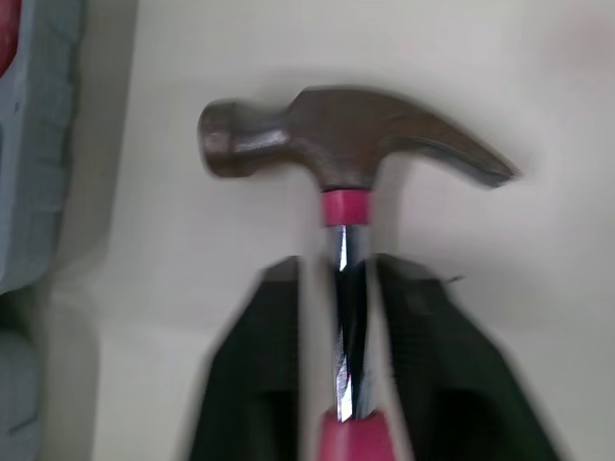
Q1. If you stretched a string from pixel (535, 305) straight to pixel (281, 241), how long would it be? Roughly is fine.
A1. About 6 centimetres apart.

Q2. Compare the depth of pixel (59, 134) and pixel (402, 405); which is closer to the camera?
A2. Pixel (402, 405) is nearer.

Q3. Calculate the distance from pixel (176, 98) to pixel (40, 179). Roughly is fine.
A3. It comes to 4 centimetres.

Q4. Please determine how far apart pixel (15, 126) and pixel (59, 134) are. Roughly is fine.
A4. Roughly 1 centimetre in a straight line.

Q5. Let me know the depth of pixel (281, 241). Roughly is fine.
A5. It's about 11 centimetres away.

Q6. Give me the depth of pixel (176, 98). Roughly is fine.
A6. Estimated at 11 centimetres.

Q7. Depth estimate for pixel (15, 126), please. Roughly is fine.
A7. 11 centimetres from the camera.

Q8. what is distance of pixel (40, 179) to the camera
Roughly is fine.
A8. Roughly 11 centimetres from the viewpoint.

